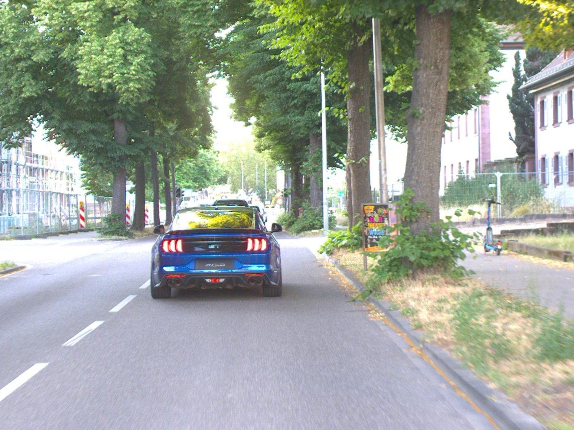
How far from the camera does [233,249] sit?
19.4 metres

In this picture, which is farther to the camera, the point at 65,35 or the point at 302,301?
the point at 65,35

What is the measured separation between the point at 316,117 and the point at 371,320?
37.8 metres

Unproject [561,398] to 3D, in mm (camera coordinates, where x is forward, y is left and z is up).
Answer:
(9634, -1882, -1250)

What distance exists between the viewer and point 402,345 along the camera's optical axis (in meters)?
14.6

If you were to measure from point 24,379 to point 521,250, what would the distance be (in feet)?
71.6

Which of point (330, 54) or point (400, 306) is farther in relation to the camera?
point (330, 54)

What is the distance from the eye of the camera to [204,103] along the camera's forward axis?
2981 inches

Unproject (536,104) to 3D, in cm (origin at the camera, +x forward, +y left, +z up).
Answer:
(7634, -1355, 596)

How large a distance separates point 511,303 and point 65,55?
42499 millimetres

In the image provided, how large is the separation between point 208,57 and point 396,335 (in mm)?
50507

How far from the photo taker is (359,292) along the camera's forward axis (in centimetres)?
2227

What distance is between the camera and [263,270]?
19377 millimetres

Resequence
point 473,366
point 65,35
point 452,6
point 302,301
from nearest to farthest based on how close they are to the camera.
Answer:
point 473,366 → point 452,6 → point 302,301 → point 65,35

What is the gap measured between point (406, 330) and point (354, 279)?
9706mm

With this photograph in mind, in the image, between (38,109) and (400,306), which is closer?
(400,306)

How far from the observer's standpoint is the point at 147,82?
175 feet

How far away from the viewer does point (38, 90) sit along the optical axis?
56.3 metres

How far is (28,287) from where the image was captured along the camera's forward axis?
83.7 feet

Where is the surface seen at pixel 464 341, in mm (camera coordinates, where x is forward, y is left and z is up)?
(13387, -1689, -1198)

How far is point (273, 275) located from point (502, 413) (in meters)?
10.0

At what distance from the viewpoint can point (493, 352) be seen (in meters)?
11.5

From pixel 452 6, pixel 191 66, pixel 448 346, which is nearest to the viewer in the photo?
pixel 448 346
